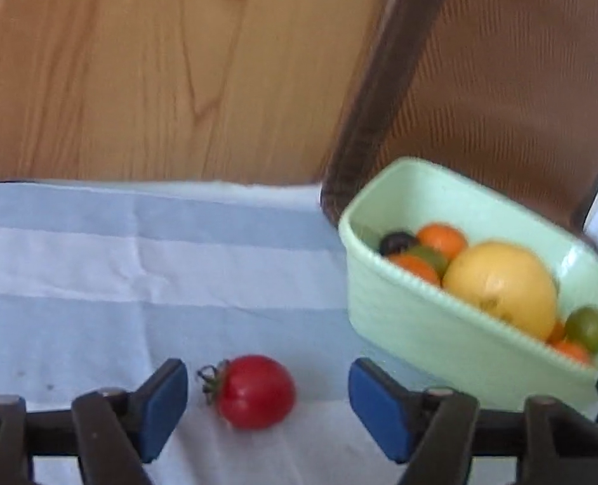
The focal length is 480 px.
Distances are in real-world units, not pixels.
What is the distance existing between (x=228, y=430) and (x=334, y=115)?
0.24 meters

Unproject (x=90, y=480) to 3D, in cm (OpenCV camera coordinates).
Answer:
(-3.3, 3.8, 6.3)

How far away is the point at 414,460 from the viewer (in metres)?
0.07

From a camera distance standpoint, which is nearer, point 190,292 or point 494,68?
point 190,292

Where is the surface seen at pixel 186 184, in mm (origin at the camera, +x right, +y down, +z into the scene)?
(-79, -41, 326)

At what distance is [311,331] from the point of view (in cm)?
22.6

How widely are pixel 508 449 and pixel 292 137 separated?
0.906ft

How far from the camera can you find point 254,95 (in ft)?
0.99

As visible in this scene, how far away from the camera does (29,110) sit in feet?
0.82

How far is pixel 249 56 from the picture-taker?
0.932ft

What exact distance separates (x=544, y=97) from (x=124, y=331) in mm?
390

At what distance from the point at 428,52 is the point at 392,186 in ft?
0.35

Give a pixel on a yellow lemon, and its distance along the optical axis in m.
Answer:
(500,289), 0.204 m

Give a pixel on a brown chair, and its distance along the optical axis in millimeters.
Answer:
[505, 58], 332 millimeters

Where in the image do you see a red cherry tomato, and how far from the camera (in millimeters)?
(256, 392), 156 millimeters

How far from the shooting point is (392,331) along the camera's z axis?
21.7cm

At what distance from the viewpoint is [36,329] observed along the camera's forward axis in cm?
17.2

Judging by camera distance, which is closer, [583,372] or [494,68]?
[583,372]

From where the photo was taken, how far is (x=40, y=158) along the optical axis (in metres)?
0.27

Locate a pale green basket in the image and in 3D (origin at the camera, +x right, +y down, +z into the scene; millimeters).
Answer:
(416, 324), at (53, 36, 204)

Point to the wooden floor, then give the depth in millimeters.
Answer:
(42, 13), 220 millimeters

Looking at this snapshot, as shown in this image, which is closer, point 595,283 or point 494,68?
point 595,283
